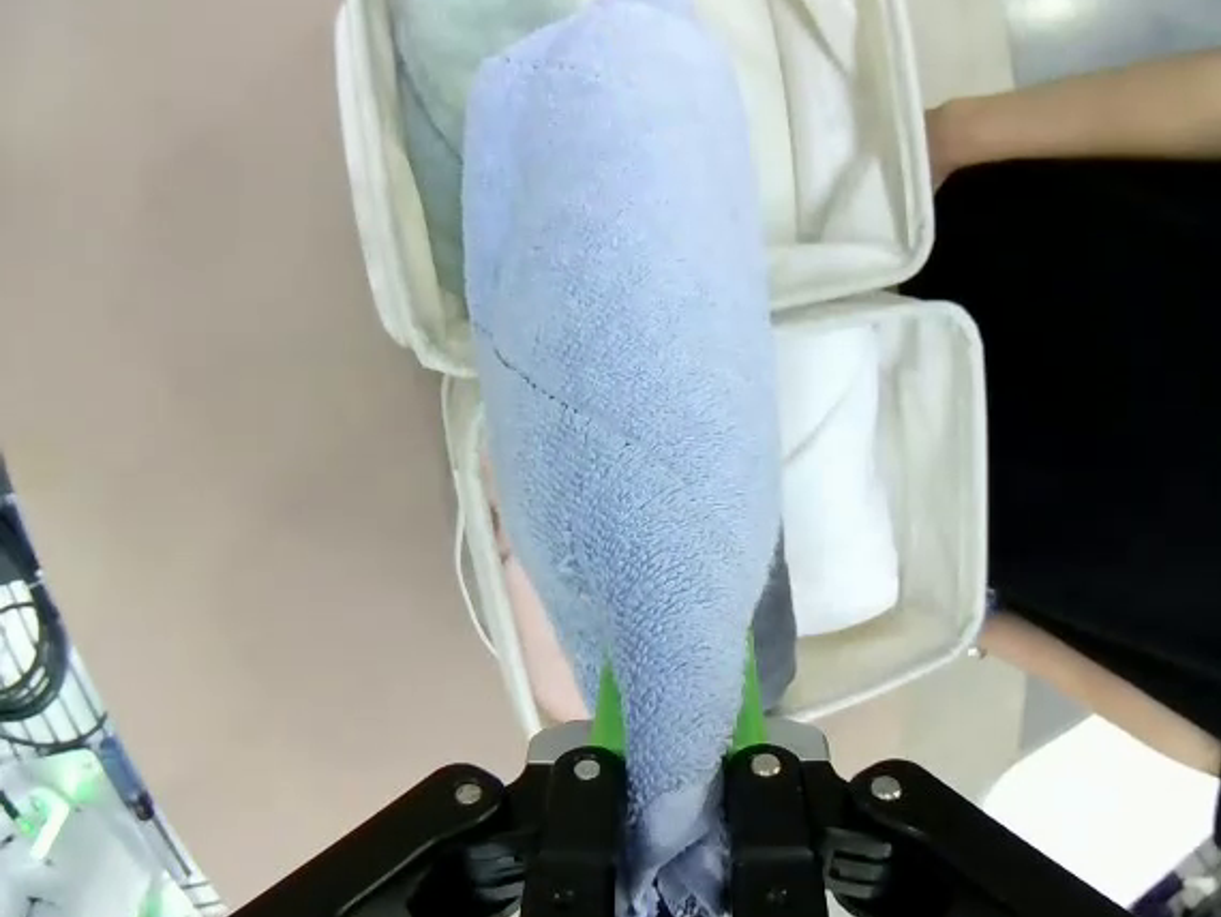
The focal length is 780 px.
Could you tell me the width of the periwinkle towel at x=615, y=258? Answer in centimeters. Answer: Approximately 5.6 centimeters.
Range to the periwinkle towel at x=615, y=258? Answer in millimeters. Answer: Close to 150 millimeters.
